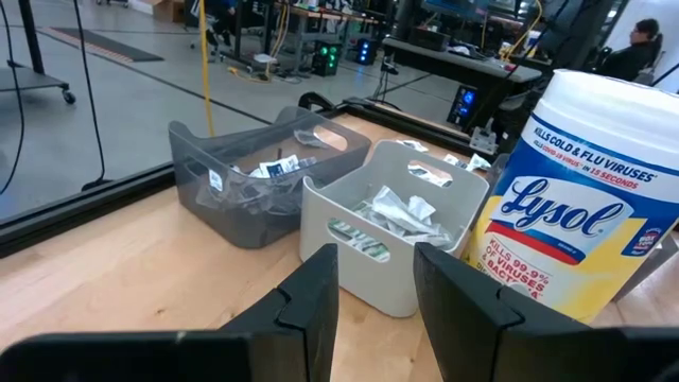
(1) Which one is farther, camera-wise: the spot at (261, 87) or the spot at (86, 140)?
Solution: spot at (261, 87)
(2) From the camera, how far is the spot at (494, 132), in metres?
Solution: 0.72
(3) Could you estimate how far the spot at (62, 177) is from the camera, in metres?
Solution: 1.58
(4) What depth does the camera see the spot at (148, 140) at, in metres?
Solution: 2.02
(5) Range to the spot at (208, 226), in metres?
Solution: 0.33
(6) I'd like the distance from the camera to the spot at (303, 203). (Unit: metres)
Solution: 0.30
